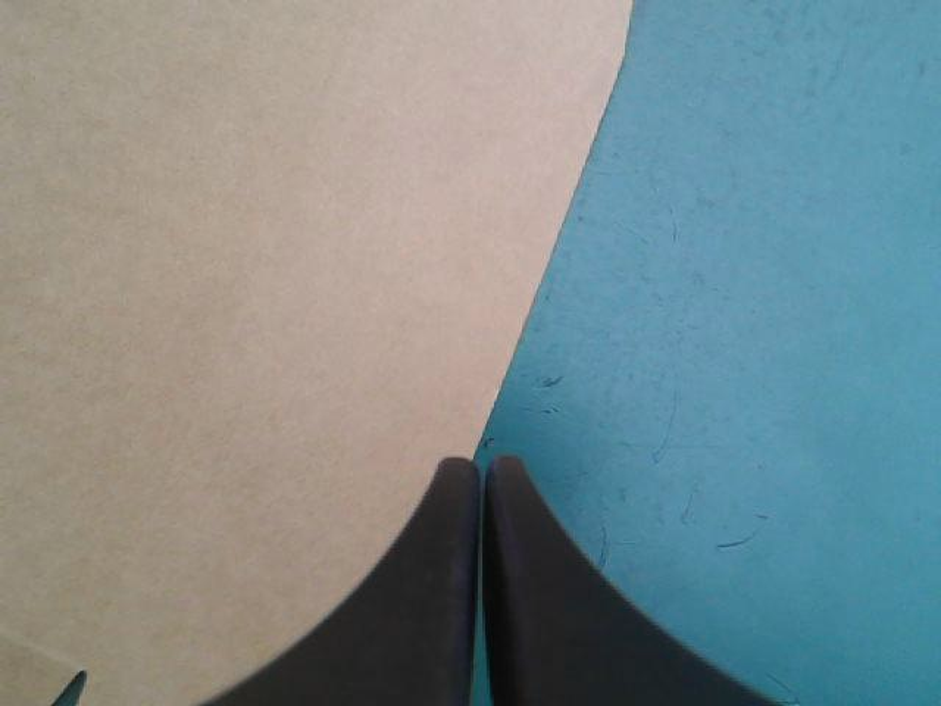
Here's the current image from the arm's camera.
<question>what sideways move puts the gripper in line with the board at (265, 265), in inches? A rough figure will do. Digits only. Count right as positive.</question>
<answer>-3</answer>
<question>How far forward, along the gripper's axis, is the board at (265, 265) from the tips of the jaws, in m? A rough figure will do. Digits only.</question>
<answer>0.15</answer>
